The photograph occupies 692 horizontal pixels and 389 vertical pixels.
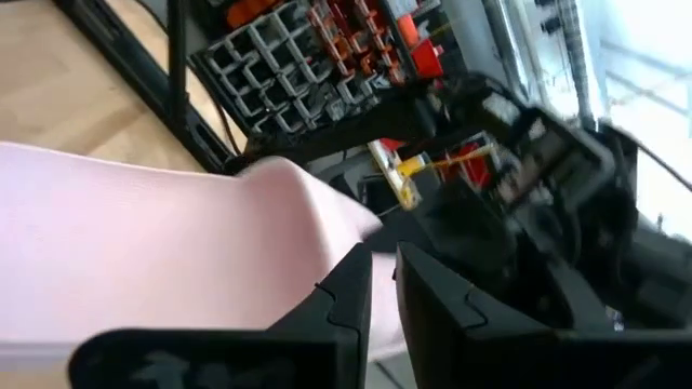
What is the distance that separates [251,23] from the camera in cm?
205.3

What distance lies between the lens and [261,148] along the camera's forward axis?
611 mm

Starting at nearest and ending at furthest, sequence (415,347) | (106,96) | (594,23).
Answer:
(415,347) < (106,96) < (594,23)

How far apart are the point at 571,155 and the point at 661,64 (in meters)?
3.96

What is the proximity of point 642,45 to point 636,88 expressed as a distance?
1.544 ft

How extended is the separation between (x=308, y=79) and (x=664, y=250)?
2168mm

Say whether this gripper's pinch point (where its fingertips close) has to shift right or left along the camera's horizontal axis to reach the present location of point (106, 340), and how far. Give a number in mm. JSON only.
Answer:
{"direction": "left", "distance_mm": 35}

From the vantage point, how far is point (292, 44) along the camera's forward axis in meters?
2.11

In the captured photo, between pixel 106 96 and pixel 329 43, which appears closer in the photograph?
pixel 106 96

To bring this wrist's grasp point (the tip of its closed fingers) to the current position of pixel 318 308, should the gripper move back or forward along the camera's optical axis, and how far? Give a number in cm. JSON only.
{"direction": "back", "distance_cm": 4.4}

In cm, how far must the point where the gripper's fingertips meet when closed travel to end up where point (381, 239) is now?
8.8

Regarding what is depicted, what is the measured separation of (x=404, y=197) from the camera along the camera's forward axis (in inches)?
103.66

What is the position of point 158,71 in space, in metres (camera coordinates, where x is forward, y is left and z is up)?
(0.578, 0.315, 0.208)

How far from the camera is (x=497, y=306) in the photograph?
66 millimetres

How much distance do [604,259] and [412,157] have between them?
2677mm

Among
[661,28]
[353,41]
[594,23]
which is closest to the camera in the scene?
[353,41]

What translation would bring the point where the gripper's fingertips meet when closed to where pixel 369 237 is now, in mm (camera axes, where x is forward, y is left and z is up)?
(88, -2, -4)

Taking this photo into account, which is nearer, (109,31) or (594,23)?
(109,31)

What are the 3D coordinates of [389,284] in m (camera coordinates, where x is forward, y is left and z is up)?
(0.187, -0.023, -0.047)

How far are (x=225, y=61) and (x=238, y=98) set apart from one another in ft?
0.78

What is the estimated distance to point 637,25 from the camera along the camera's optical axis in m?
3.04

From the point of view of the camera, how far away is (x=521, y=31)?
4529 millimetres

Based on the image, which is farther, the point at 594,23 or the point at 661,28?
the point at 594,23

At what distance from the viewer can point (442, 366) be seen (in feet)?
0.22

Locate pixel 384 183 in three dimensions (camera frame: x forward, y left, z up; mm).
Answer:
(3176, -333, 121)

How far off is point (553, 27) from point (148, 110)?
5.15 meters

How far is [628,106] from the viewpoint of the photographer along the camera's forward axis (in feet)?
11.85
